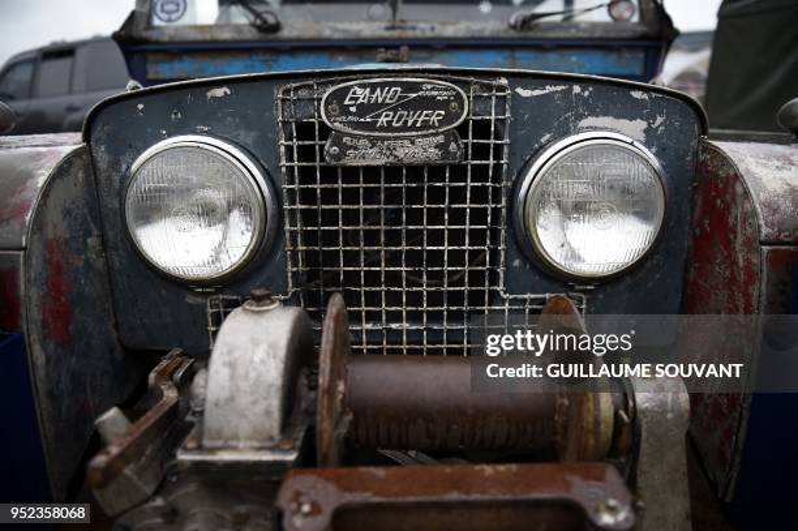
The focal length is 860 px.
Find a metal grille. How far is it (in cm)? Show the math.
Pixel: (400, 232)
Edge pixels: (278, 99), (515, 321)
Size in pixels = √((515 - 278)² + (321 - 99)²) = 325 px
Physical size ≈ 41.8 cm
Depth = focal length · physical size / size in pixels = 860 · 41.8 / 325 = 110.6 cm
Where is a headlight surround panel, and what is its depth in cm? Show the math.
Pixel: (257, 140)
Edge pixels: (101, 202), (695, 166)
Size in pixels = √((695 - 101)² + (202 - 166)²) = 595 px
Physical size ≈ 73.7 cm
Depth = focal length · physical size / size in pixels = 860 · 73.7 / 595 = 106.5 cm
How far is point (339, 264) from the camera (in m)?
1.118
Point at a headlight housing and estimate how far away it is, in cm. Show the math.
Pixel: (592, 205)
Edge pixels: (535, 251), (653, 157)
Size in pixels = √((653 - 535)² + (251 - 157)²) = 151 px
Physical size ≈ 18.0 cm
Depth = focal length · physical size / size in pixels = 860 · 18.0 / 151 = 102.5 cm
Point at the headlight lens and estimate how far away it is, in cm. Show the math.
Pixel: (196, 208)
Edge pixels: (158, 144), (232, 270)
Size in pixels = √((232 - 158)² + (270 - 144)²) = 146 px
Physical size ≈ 17.6 cm
Depth = focal length · physical size / size in pixels = 860 · 17.6 / 146 = 103.7 cm
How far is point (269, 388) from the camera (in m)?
0.826
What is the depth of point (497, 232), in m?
1.077
